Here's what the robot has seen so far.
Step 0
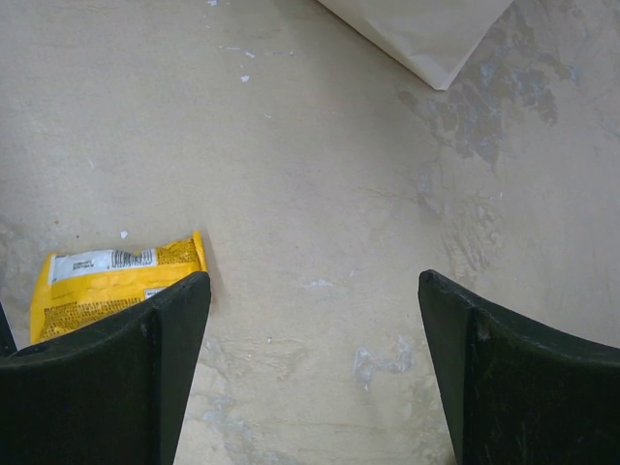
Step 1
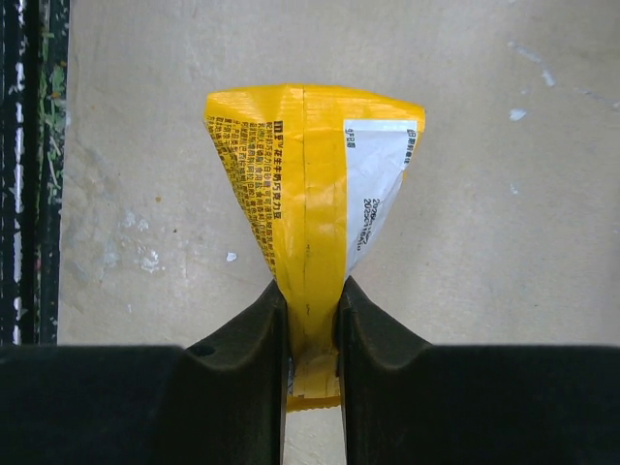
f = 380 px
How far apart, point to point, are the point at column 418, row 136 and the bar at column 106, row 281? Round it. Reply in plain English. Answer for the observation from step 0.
I get 29 cm.
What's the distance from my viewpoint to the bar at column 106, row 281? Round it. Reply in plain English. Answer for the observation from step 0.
27 cm from the camera.
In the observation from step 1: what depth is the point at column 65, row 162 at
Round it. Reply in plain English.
The point at column 65, row 162 sits about 20 cm away.
